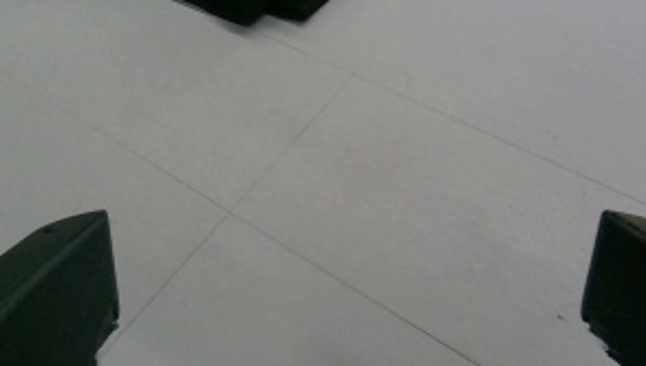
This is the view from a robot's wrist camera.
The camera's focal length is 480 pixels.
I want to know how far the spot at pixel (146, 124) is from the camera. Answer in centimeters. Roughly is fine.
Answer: 21 cm
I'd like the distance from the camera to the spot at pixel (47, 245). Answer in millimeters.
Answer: 71 mm
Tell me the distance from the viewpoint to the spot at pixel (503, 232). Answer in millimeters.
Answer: 184 mm
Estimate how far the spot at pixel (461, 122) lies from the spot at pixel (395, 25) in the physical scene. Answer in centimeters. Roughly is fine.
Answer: 7 cm
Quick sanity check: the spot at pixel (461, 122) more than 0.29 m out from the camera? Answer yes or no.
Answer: No
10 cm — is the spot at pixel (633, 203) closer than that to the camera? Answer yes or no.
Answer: No
